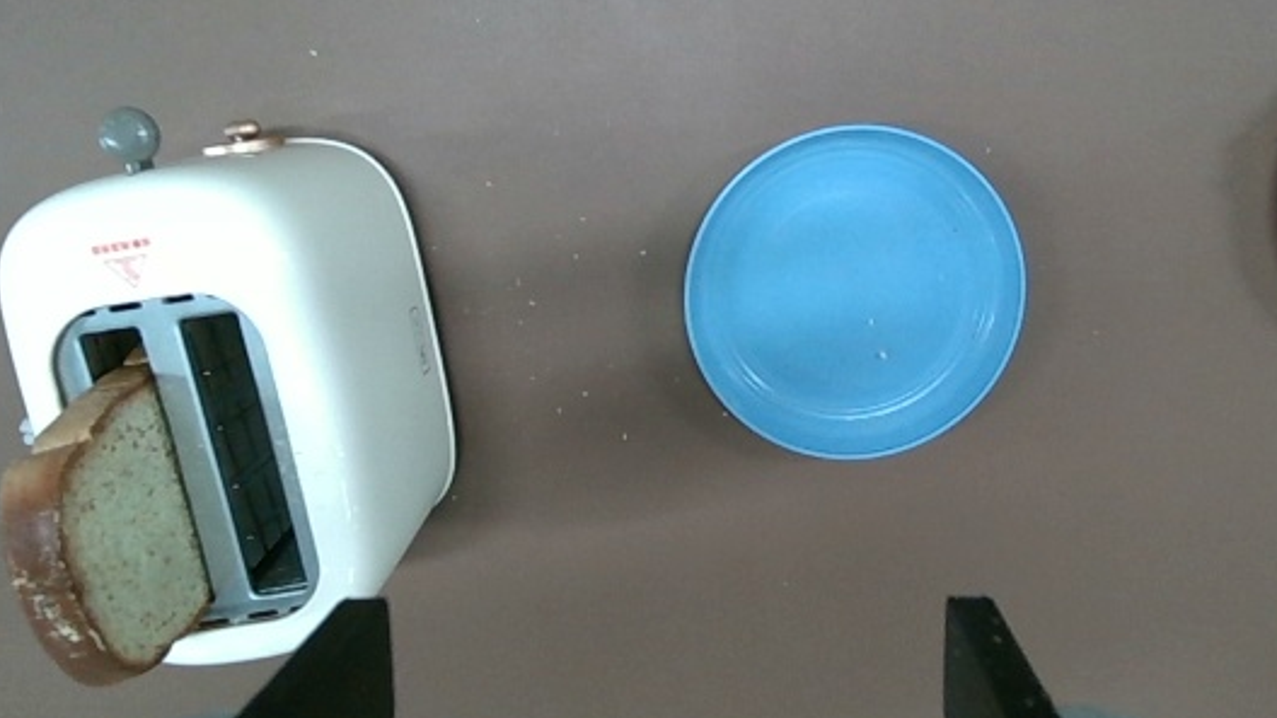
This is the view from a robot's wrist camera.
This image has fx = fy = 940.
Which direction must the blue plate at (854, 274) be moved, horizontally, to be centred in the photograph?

Left

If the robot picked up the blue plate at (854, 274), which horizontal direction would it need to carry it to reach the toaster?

Left

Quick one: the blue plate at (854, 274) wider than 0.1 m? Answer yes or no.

Yes

